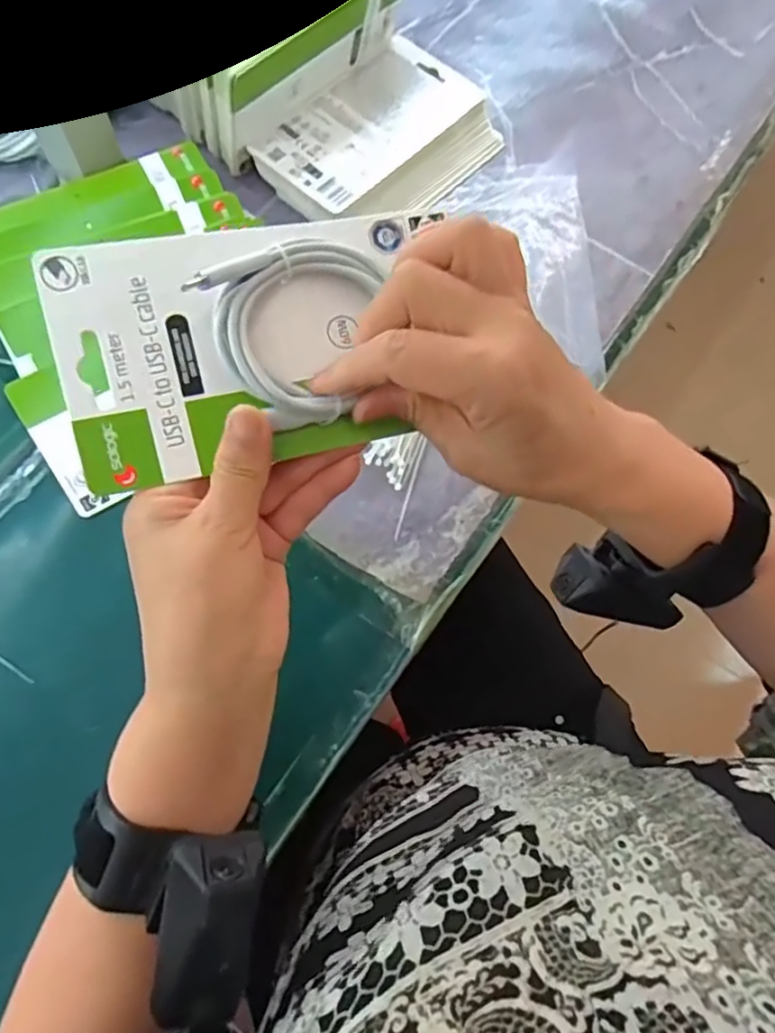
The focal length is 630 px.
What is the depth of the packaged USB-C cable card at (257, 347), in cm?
26.8
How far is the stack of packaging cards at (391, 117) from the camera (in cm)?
52.4
